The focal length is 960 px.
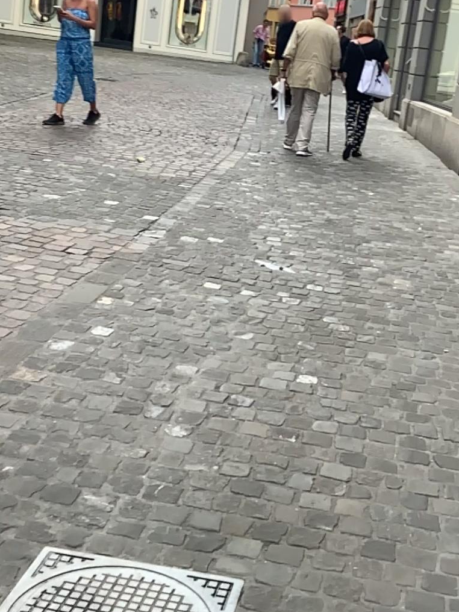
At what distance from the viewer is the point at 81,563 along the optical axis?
247 centimetres

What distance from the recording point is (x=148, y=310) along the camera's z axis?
4379 mm

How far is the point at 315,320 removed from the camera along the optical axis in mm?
4533

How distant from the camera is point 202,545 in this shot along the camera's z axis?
2590 millimetres

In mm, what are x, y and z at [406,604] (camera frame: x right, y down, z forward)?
(431, 719, 2399)

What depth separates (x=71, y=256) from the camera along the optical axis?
5.02 metres

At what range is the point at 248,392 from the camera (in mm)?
3631

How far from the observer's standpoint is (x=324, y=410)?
11.6 ft

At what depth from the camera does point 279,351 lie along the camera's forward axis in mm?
4079

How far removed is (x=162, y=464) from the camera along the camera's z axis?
3.01 m
